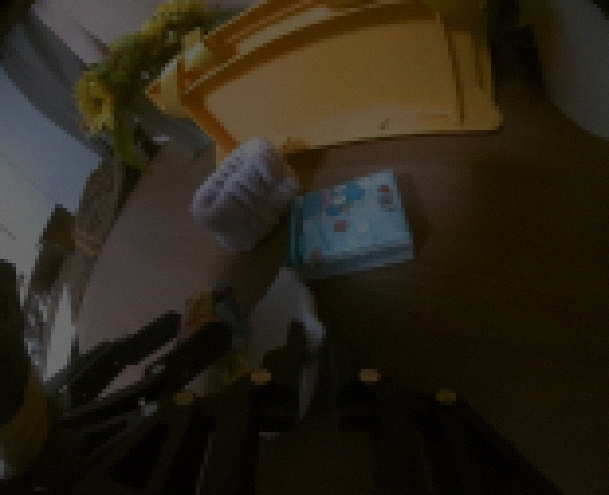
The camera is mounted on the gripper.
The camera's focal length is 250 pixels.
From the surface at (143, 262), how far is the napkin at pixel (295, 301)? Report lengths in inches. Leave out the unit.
10.2

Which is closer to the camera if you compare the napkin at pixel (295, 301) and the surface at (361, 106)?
napkin at pixel (295, 301)

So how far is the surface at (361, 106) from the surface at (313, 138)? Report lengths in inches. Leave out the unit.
2.0

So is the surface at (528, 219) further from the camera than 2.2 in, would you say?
Yes.

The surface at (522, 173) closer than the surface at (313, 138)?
Yes.

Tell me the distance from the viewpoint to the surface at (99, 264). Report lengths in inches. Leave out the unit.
16.8

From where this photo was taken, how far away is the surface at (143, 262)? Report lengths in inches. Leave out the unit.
11.4

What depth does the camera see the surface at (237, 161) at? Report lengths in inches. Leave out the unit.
7.2

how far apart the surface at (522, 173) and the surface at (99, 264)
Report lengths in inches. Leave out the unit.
26.8

